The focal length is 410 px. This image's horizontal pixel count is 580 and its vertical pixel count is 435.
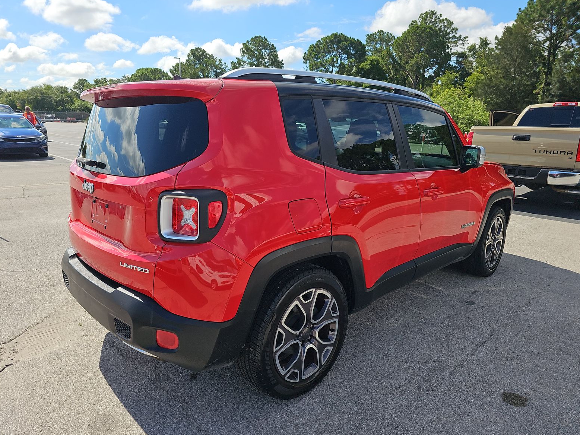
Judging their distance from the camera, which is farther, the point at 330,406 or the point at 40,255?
the point at 40,255

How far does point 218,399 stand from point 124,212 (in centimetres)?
122

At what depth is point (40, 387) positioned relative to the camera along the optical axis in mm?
2523

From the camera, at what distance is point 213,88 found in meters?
2.12

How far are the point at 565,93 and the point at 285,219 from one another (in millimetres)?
39324

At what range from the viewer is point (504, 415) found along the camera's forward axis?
236 centimetres

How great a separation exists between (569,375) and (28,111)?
20970 millimetres

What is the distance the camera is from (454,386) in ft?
8.58

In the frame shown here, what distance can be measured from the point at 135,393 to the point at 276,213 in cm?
141

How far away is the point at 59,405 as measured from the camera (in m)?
2.37

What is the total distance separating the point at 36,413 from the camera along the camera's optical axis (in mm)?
2302

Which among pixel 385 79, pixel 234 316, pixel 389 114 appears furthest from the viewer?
pixel 385 79

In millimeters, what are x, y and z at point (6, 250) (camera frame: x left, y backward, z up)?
(3329, -4874, -391)

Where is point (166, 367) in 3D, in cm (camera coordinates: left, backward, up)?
(83, -278, -101)

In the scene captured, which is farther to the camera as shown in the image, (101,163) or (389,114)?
(389,114)

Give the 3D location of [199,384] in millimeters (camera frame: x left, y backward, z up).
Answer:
(570, -2597, -1048)

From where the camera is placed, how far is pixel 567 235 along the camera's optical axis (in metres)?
6.21

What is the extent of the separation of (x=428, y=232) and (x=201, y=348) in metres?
2.10

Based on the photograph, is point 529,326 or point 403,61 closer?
point 529,326

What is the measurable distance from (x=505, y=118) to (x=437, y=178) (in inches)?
327

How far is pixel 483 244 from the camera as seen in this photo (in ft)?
14.0

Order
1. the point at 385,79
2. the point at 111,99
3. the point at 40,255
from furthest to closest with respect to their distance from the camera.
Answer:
1. the point at 385,79
2. the point at 40,255
3. the point at 111,99

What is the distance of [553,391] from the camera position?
2.59 metres
